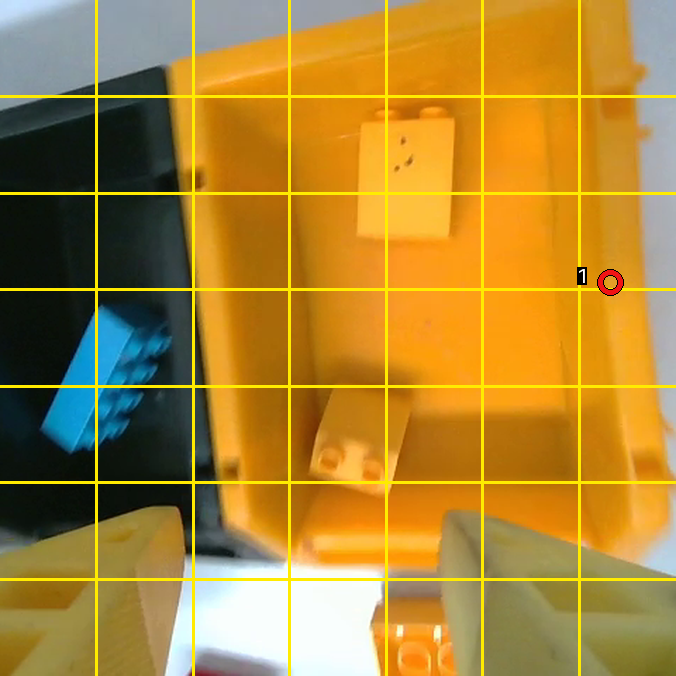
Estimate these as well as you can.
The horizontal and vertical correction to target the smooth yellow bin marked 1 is 7.3 cm to the right and 2.4 cm up.
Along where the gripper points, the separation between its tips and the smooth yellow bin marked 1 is 5.9 cm.
